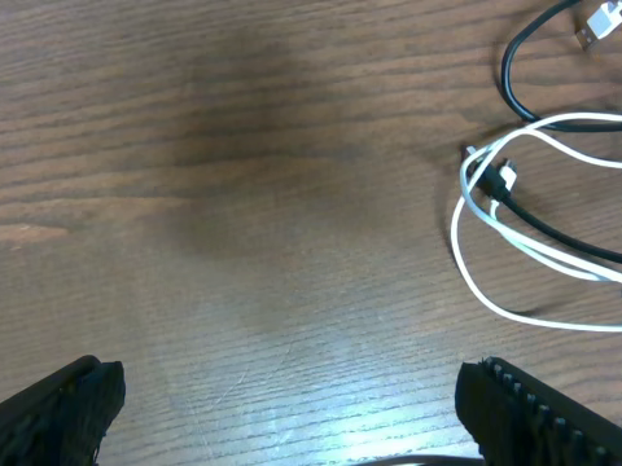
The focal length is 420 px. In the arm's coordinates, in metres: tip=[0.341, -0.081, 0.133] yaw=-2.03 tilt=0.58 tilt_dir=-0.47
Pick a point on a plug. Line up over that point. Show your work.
Plug: pixel (604, 21)
Going straight down, the gripper lands at: (287, 323)
Offset right in the picture ≈ 0.181 m
Offset up in the picture ≈ 0.175 m
Picture right, in the arm's axes = (cos(yaw), sin(yaw)) = (cos(-2.03), sin(-2.03)) = (-0.443, -0.896)
Picture up, in the arm's axes = (-sin(yaw), cos(yaw)) = (0.896, -0.443)
Move = offset right * picture right + offset up * picture up = 0.181 * (-0.443, -0.896) + 0.175 * (0.896, -0.443) = (0.077, -0.240) m
Goal = tip + move = (0.341, -0.081) + (0.077, -0.240) = (0.418, -0.321) m
Length of the move = sqrt(0.077^2 + (-0.240)^2) = 0.252 m
Lined up before the move (within 0.02 m)? 0.252 >= 0.02, so no
